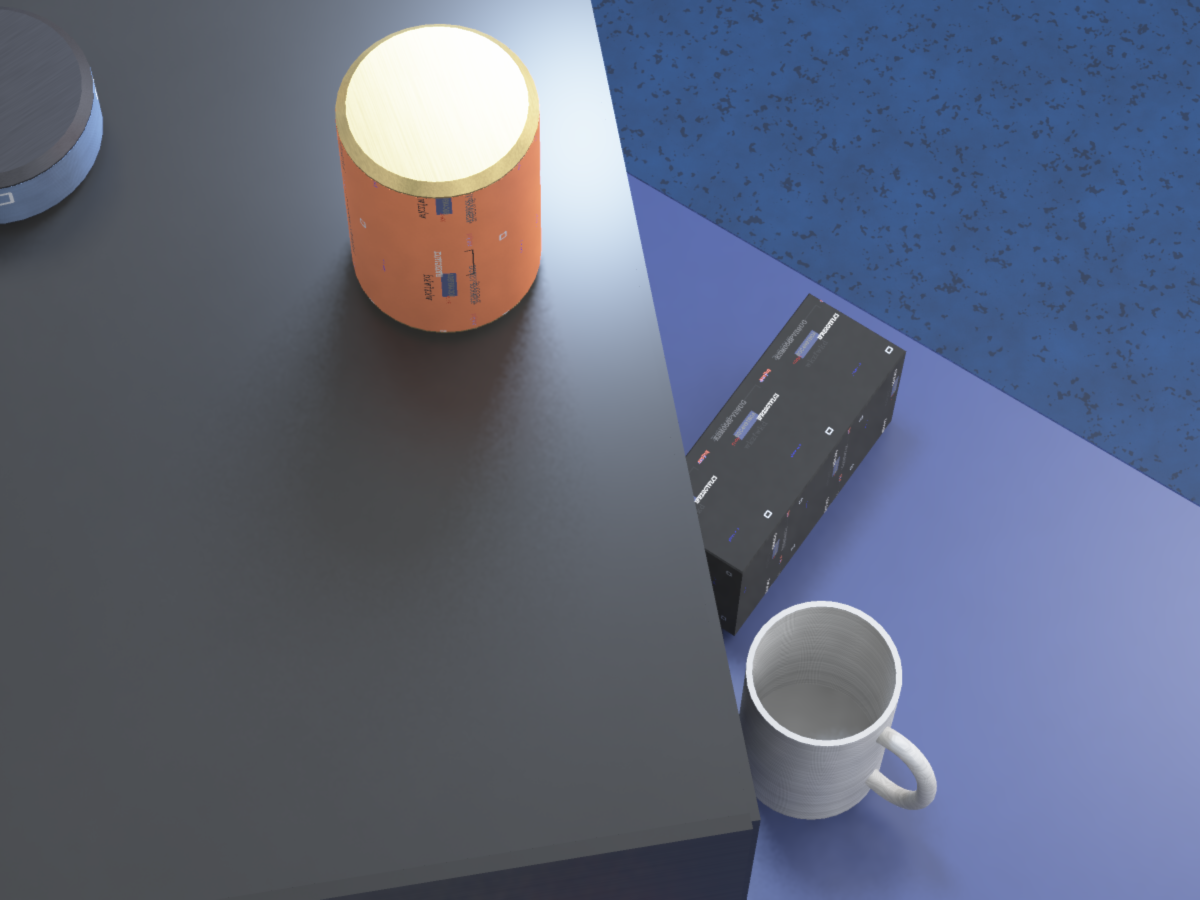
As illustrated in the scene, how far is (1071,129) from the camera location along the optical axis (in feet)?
8.658

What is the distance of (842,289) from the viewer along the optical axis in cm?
256.7

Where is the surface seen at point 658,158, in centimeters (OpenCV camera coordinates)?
(5.0, -24.9, 262.1)

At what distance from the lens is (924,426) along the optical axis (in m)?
1.739

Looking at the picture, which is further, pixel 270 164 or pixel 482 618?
pixel 270 164

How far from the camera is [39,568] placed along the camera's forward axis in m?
1.146

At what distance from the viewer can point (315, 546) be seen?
1.151 metres

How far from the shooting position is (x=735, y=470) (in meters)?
1.630

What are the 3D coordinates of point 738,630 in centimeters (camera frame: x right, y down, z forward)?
(7.6, 9.9, 168.1)

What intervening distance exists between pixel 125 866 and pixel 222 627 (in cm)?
9.7

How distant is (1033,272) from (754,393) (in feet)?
3.198

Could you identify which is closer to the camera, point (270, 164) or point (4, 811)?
point (4, 811)

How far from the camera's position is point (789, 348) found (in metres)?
1.663

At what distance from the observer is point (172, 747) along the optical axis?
111.5 cm

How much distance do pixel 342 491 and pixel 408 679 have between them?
0.265ft

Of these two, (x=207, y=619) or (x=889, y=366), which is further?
(x=889, y=366)

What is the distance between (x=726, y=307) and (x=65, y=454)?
0.670 metres

